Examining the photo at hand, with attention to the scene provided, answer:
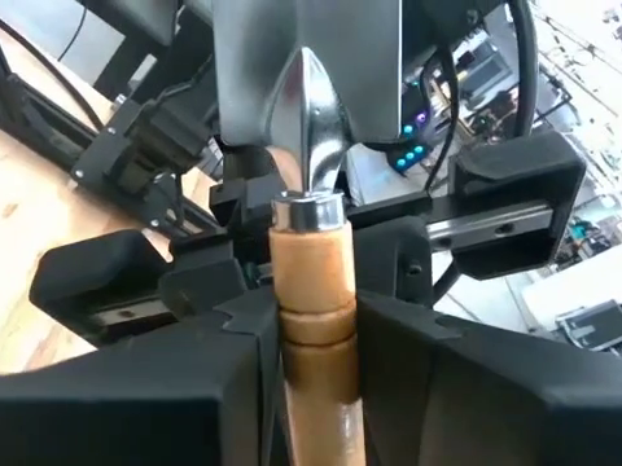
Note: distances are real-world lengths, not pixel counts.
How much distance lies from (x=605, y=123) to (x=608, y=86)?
35.4cm

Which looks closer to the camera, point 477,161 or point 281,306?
point 281,306

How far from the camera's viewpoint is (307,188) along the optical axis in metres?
0.091

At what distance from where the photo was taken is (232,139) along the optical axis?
0.318ft

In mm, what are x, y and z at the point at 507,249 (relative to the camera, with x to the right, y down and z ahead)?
(73, 6, 163)

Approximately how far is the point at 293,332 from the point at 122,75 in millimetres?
800

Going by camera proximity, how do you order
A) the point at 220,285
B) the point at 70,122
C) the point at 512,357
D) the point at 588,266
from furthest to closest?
1. the point at 588,266
2. the point at 70,122
3. the point at 220,285
4. the point at 512,357

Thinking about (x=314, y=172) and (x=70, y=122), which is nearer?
(x=314, y=172)

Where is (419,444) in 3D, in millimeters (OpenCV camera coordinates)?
(17, 34, 69)

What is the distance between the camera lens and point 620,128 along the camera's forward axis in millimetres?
4345

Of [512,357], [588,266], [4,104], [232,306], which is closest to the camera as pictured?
[512,357]

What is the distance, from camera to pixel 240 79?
9.3 centimetres

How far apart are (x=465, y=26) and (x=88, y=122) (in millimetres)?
525

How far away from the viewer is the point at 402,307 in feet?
0.276

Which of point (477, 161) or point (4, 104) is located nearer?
point (477, 161)

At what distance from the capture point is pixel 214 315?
75mm

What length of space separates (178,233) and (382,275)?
0.478m

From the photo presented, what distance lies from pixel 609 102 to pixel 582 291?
2.034m

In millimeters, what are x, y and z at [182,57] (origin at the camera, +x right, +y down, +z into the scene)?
(-227, -309, 722)

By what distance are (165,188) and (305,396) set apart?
515 mm

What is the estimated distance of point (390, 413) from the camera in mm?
78

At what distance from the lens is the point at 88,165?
48.8 cm

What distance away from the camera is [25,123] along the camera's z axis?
1.470ft
